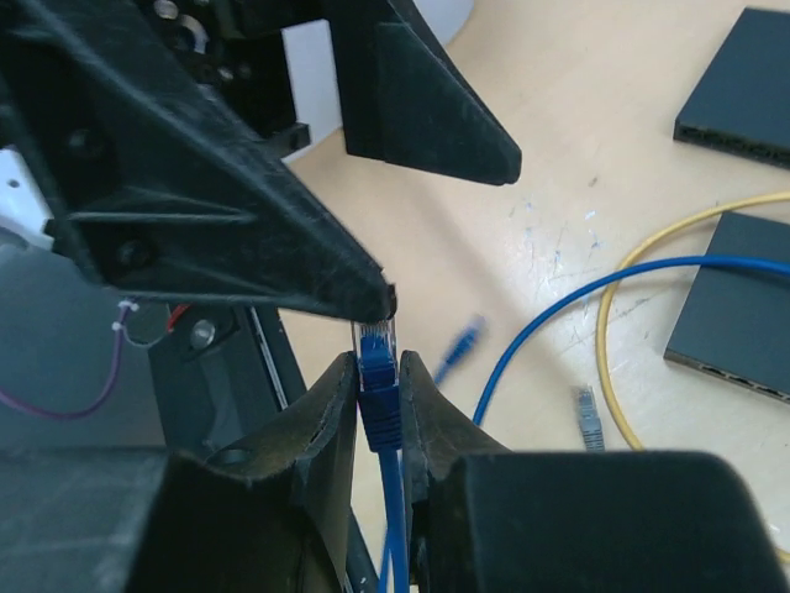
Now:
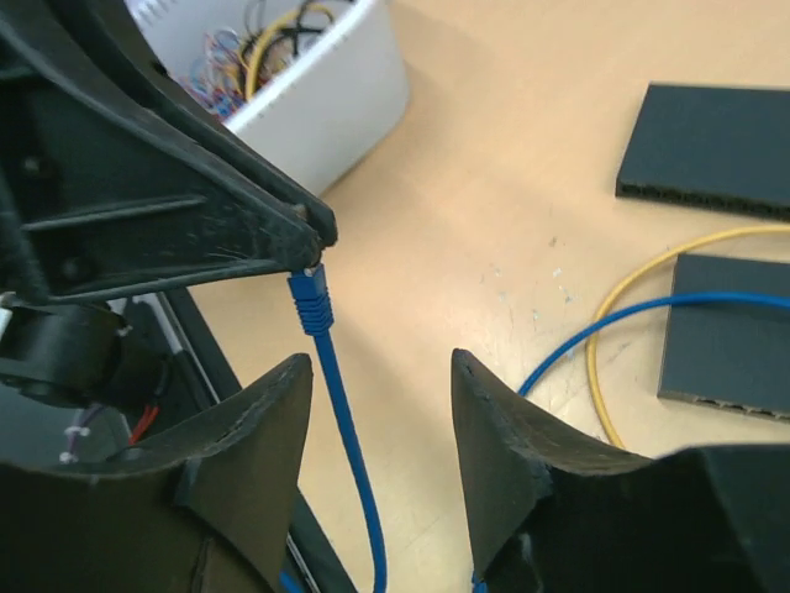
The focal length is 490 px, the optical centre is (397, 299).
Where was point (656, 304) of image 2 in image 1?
[685, 262]
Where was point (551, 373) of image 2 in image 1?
[560, 317]
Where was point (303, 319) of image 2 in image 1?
moved
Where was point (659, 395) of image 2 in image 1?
[665, 357]
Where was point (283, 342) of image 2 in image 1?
hidden
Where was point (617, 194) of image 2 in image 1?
[675, 137]
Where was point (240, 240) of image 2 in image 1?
moved
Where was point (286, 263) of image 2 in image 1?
moved
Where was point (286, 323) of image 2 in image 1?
hidden
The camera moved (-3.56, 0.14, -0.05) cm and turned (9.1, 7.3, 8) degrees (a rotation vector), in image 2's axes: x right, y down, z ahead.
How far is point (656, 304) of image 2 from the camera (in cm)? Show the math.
Match in image 1: (685, 262)
Lens distortion: small
With the camera's turn undone = (685, 262) rotated by (-9.1, -7.3, -8) degrees = (603, 307)
Disparity in x = 603 - 656 = -53 px
Pixels from centre = 603 - 397 = 206 px
Depth = (focal length · move right - pixels from centre · move ahead) / disparity = (490 · (-3.56) - 206 · (-0.05)) / (-53) = (-1744.4 - (-10.3)) / (-53) = -1734.1 / (-53) = 32.7 cm
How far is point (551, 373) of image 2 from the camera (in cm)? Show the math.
Match in image 1: (560, 317)
Lens distortion: small
With the camera's turn undone = (560, 317) rotated by (-9.1, -7.3, -8) degrees = (501, 376)
Disparity in x = 501 - 551 = -50 px
Pixels from centre = 501 - 397 = 104 px
Depth = (focal length · move right - pixels from centre · move ahead) / disparity = (490 · (-3.56) - 104 · (-0.05)) / (-50) = (-1744.4 - (-5.2)) / (-50) = -1739.2 / (-50) = 34.8 cm
